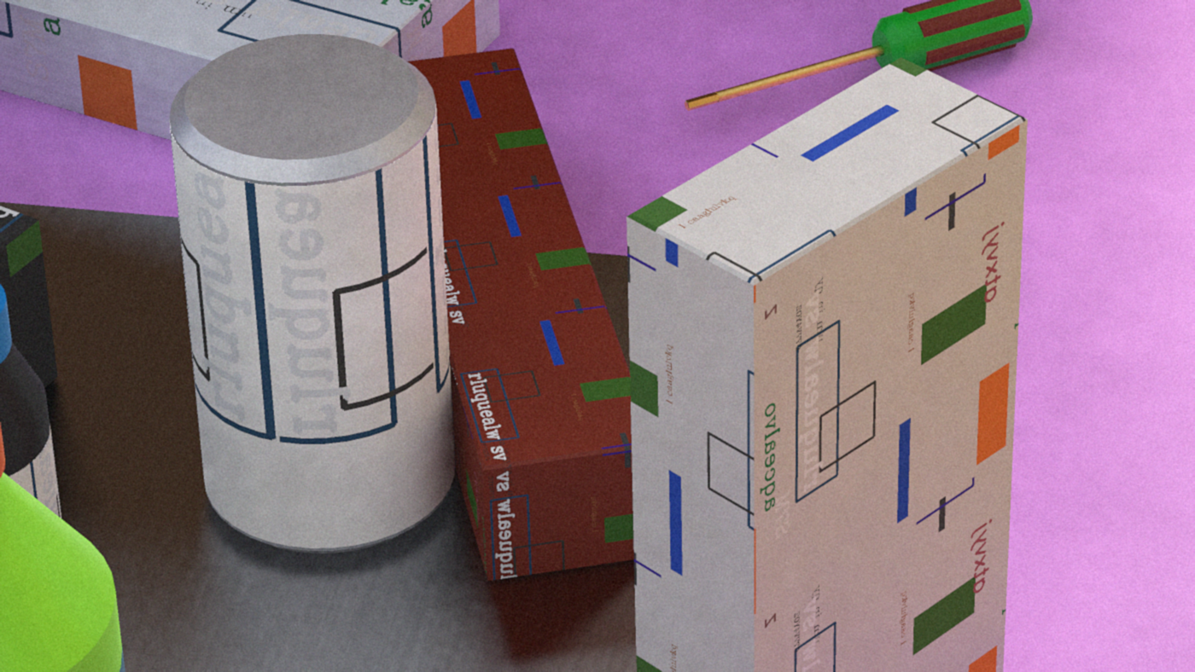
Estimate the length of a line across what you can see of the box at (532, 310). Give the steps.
Actual size ≈ 4.2 cm
Edges: (447, 320), (603, 302)
Apparent size = √((603 - 447)² + (320 - 302)²) = 157 px
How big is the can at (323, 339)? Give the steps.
Actual size ≈ 13.4 cm
Edges: (295, 35), (344, 551)
Apparent size = √((344 - 295)² + (551 - 35)²) = 518 px
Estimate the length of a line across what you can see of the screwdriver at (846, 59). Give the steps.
Actual size ≈ 11.4 cm
Edges: (684, 106), (1030, 7)
Apparent size = √((1030 - 684)² + (106 - 7)²) = 360 px
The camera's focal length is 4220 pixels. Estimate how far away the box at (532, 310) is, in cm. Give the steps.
Distance = focal length · actual size / apparent size = 4220 · 4.2 / 157 = 112.9 cm
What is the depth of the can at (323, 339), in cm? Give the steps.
Distance = focal length · actual size / apparent size = 4220 · 13.4 / 518 = 109.2 cm
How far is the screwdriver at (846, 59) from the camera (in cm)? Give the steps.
Distance = focal length · actual size / apparent size = 4220 · 11.4 / 360 = 133.6 cm
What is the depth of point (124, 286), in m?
1.192
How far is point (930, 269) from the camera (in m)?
0.930
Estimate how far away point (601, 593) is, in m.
1.076
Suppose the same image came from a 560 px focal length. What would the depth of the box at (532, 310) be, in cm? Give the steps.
Distance = focal length · actual size / apparent size = 560 · 4.2 / 157 = 15.0 cm
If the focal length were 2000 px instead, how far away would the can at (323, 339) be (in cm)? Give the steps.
Distance = focal length · actual size / apparent size = 2000 · 13.4 / 518 = 51.7 cm
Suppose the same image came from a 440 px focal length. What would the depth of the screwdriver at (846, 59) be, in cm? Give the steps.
Distance = focal length · actual size / apparent size = 440 · 11.4 / 360 = 13.9 cm
